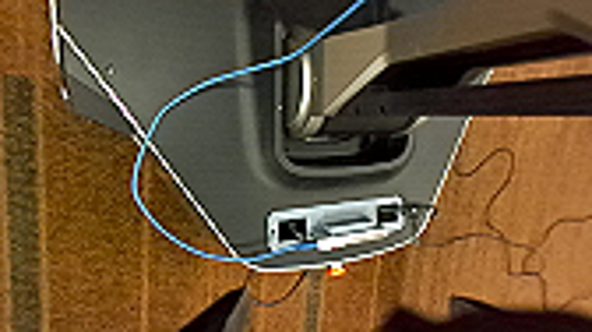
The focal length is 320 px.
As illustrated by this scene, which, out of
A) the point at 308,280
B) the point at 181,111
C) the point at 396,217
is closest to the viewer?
the point at 181,111

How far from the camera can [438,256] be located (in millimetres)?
1053

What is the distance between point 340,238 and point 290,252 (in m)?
0.068

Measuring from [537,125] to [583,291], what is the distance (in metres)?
0.892

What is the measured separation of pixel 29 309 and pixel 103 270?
0.474 ft

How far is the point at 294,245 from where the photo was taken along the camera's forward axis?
1.356 ft

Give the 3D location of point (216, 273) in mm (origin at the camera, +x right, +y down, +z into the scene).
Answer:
(-184, 250, 743)

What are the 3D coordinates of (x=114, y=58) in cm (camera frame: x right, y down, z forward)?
(-19.1, -11.4, 33.7)

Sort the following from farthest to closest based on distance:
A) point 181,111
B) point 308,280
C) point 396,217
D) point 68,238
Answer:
point 308,280
point 68,238
point 396,217
point 181,111

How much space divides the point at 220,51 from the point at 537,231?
4.553 feet

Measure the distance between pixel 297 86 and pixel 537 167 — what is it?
1.211m

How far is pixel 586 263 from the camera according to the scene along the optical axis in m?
1.397

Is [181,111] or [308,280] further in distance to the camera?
[308,280]

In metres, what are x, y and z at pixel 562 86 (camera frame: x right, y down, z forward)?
(0.130, -0.039, 0.155)

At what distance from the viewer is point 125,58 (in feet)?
1.117

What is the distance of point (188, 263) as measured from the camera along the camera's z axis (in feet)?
2.350

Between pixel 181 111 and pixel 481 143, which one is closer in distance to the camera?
pixel 181 111

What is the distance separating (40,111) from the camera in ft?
1.888

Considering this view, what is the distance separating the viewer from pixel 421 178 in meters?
0.518

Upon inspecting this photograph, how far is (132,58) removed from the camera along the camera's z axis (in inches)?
13.50

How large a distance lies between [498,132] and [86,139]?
3.837 feet

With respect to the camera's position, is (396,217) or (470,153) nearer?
(396,217)

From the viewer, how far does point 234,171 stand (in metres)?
0.384
